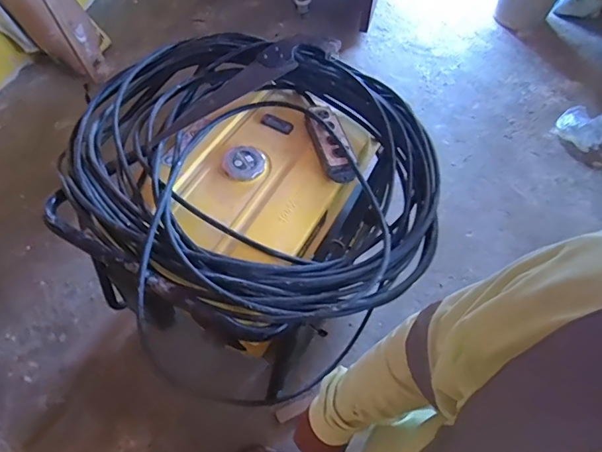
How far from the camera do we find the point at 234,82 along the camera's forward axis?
1.096 meters

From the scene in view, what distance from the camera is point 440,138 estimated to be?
5.964ft

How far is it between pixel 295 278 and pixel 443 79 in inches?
64.96

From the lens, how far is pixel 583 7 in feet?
6.662

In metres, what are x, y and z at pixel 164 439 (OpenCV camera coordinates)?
(-0.390, 0.611, 1.228)

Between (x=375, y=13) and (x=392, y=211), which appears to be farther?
(x=375, y=13)

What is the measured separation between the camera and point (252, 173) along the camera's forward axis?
36.90 inches

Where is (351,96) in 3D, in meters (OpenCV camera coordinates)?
(0.118, -0.300, 0.994)

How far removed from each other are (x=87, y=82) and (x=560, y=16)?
2.281m

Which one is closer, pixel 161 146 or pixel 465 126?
pixel 161 146

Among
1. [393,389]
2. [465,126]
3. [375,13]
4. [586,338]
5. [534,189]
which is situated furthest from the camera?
[375,13]

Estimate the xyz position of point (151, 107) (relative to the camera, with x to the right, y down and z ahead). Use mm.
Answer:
(-347, -276, 1000)

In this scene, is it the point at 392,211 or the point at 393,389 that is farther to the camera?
the point at 392,211

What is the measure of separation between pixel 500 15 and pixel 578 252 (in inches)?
97.99

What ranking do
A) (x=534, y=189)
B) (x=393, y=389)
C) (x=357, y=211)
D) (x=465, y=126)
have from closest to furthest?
(x=393, y=389) → (x=357, y=211) → (x=534, y=189) → (x=465, y=126)

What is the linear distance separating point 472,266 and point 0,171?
1.866 m

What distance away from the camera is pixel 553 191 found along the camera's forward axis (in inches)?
64.74

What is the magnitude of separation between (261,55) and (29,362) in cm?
119.0

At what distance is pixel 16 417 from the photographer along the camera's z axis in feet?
4.198

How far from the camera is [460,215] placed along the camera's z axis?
5.302 feet

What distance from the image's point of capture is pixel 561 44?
1996 mm

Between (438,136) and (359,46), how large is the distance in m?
0.696

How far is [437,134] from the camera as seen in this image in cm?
184.3
